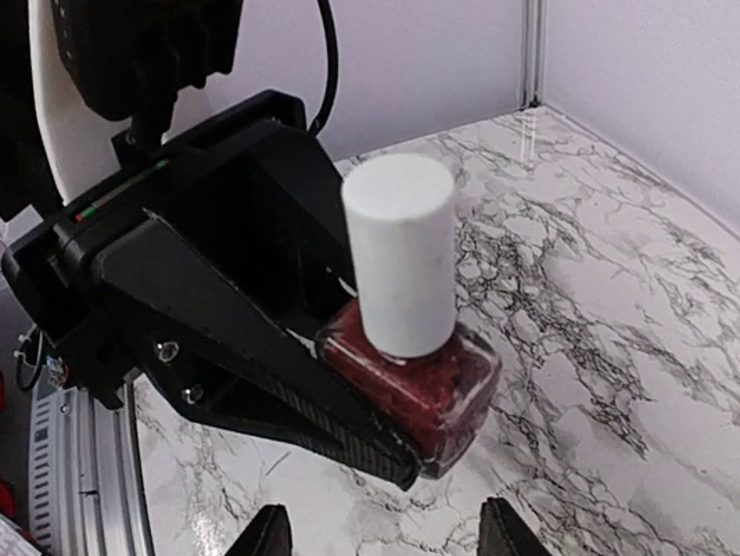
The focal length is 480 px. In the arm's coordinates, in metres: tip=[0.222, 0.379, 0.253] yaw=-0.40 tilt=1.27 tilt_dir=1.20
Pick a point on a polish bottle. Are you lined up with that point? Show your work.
Polish bottle: at (426, 370)
Spot straight below the gripper: below the picture
Error right in the picture: about 0.010 m
Error up in the picture: about 0.020 m
Picture right, in the arm's axes = (cos(yaw), sin(yaw)) = (cos(-0.40), sin(-0.40)) = (0.921, -0.389)
Picture up, in the arm's axes = (-sin(yaw), cos(yaw)) = (0.389, 0.921)
Move = error right * picture right + error up * picture up = 0.010 * (0.921, -0.389) + 0.020 * (0.389, 0.921) = (0.017, 0.015) m
Goal = tip + move = (0.222, 0.379) + (0.017, 0.015) = (0.239, 0.394) m
Length of the move = sqrt(0.017^2 + 0.015^2) = 0.023 m
Lined up (within 0.02 m)? 0.023 >= 0.02, so no
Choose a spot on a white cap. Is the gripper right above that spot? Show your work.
White cap: at (398, 197)
Spot straight below the gripper: below the picture
Error right in the picture: about 0.008 m
Error up in the picture: about 0.022 m
Picture right, in the arm's axes = (cos(yaw), sin(yaw)) = (cos(-0.40), sin(-0.40)) = (0.921, -0.389)
Picture up, in the arm's axes = (-sin(yaw), cos(yaw)) = (0.389, 0.921)
Move = error right * picture right + error up * picture up = 0.008 * (0.921, -0.389) + 0.022 * (0.389, 0.921) = (0.016, 0.017) m
Goal = tip + move = (0.222, 0.379) + (0.016, 0.017) = (0.238, 0.396) m
Length of the move = sqrt(0.016^2 + 0.017^2) = 0.023 m
Lined up (within 0.02 m)? 0.023 >= 0.02, so no
